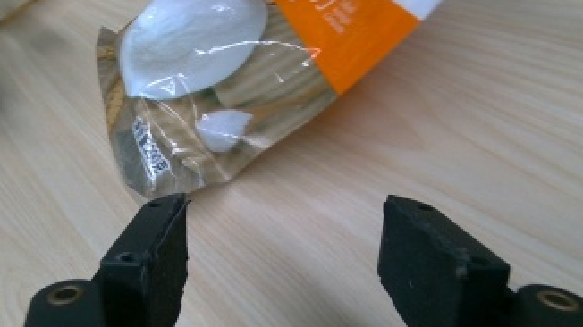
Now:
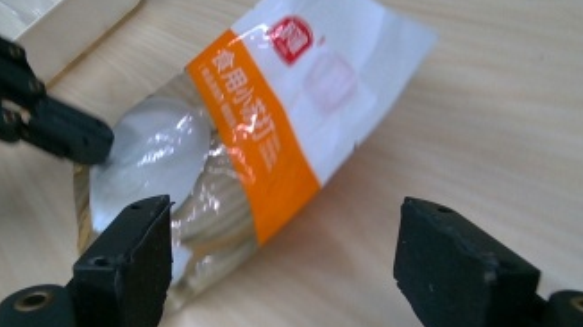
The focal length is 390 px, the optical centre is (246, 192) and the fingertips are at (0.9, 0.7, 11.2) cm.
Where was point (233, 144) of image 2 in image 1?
[293, 15]
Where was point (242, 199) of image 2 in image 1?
[306, 64]
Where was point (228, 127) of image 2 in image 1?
[286, 0]
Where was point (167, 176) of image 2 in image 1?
[219, 44]
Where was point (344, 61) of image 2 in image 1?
out of view
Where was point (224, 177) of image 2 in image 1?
[285, 45]
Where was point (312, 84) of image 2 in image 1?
out of view
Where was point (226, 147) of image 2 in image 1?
[285, 18]
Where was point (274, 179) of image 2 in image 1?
[347, 37]
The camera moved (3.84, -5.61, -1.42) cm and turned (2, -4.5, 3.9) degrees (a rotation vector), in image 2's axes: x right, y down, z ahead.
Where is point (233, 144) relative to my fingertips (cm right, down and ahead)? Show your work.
Match in image 1: (293, 15)
Lens distortion: small
Corrected for the turn = (293, 15) rotated by (-2, 4.5, -3.9) degrees = (312, 25)
Parallax in y = 25 - 144 = -119 px
Pixels from centre = 25 - 192 = -167 px
Depth = (focal length * move down - pixels from centre * move ahead) / parallax = (390 * (-5.61) - (-167) * (-1.42)) / (-119) = (-2187.9 - 237.14) / (-119) = -2425.04 / (-119) = 20.4 cm
Right of the camera = (x - centre x) * depth / focal length = (233 - 246) * 20.4 / 390 = -0.7 cm
Down from the camera = (y - centre y) * depth / focal length = (144 - 192) * 20.4 / 390 = -2.5 cm
From the fingertips = (right, down, depth) - fingertips = (-0.7, -2.5, 20.4) - (0.9, 0.7, 11.2) = (-1.6, -3.2, 9.2) cm
Between the fingers? no
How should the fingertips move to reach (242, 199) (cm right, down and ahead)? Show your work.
Match in image 1: (306, 64)
Lens distortion: small
Corrected for the turn = (306, 64) rotated by (-2, 4.5, -3.9) degrees = (328, 72)
Parallax in y = 72 - 199 = -127 px
Pixels from centre = 72 - 192 = -120 px
Depth = (focal length * move down - pixels from centre * move ahead) / parallax = (390 * (-5.61) - (-120) * (-1.42)) / (-127) = (-2187.9 - 170.4) / (-127) = -2358.3 / (-127) = 18.6 cm
Right of the camera = (x - centre x) * depth / focal length = (242 - 246) * 18.6 / 390 = -0.2 cm
Down from the camera = (y - centre y) * depth / focal length = (199 - 192) * 18.6 / 390 = 0.3 cm
From the fingertips = (right, down, depth) - fingertips = (-0.2, 0.3, 18.6) - (0.9, 0.7, 11.2) = (-1.1, -0.4, 7.4) cm
Between the fingers? no
